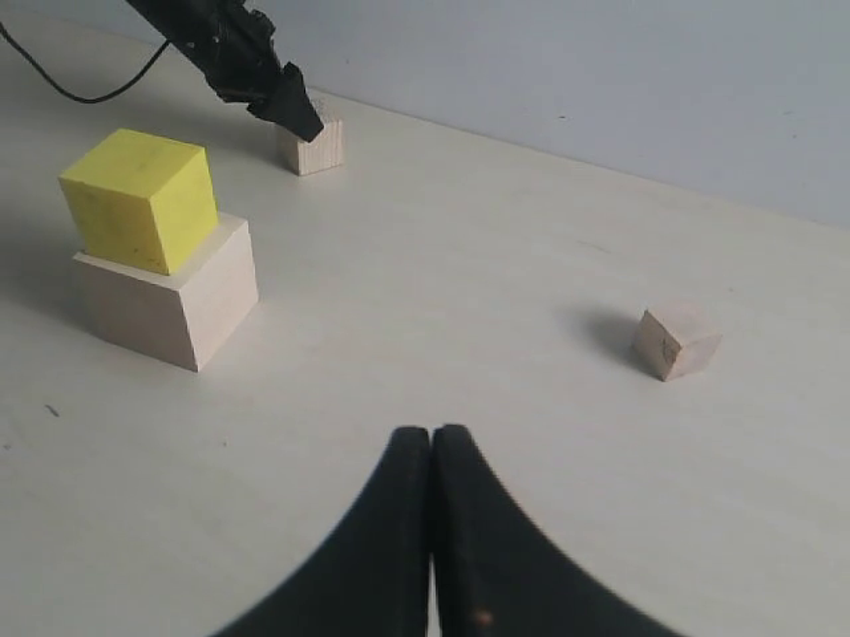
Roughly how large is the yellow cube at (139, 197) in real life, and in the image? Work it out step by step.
Physical span ≈ 8.4 cm
Edges: (123, 265), (154, 136)
Apparent span = sqrt((154 - 123)^2 + (265 - 136)^2) = 133 px
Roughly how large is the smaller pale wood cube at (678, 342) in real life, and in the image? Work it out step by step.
Physical span ≈ 6.3 cm
Edges: (649, 308), (701, 369)
Apparent span = sqrt((701 - 649)^2 + (369 - 308)^2) = 80 px
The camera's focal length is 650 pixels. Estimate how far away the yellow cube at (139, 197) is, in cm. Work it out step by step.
Depth = focal length * physical span / apparent span = 650 * 8.4 / 133 = 41.1 cm
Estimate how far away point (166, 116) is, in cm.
71.8
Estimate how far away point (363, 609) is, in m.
0.06
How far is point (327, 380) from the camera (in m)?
0.46
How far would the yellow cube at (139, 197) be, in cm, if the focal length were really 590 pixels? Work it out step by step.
Depth = focal length * physical span / apparent span = 590 * 8.4 / 133 = 37.3 cm
